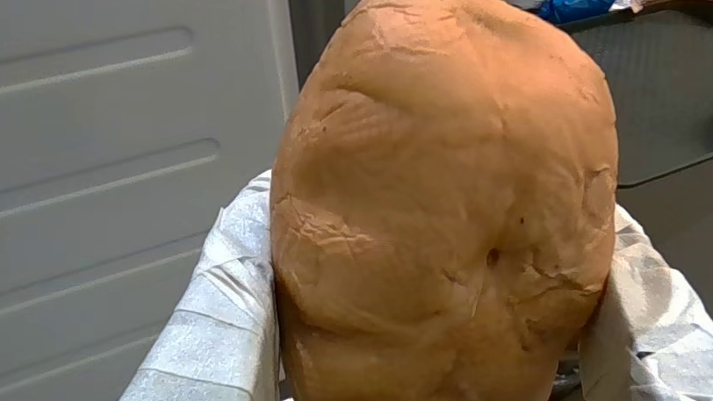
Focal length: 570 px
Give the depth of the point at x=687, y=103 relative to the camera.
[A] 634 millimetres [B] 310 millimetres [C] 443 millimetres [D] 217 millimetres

[A] 634 millimetres

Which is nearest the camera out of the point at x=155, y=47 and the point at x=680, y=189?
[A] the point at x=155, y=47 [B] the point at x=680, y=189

[A] the point at x=155, y=47

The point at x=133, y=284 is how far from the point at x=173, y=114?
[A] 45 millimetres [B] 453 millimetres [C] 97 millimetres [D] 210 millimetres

[C] 97 millimetres

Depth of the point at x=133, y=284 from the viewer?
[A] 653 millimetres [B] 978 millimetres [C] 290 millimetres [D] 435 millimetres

[C] 290 millimetres

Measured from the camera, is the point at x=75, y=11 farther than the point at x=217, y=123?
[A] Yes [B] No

[B] No

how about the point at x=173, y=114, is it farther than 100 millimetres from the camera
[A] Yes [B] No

[A] Yes

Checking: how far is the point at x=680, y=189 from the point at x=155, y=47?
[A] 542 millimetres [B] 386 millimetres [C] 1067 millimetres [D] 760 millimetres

[A] 542 millimetres

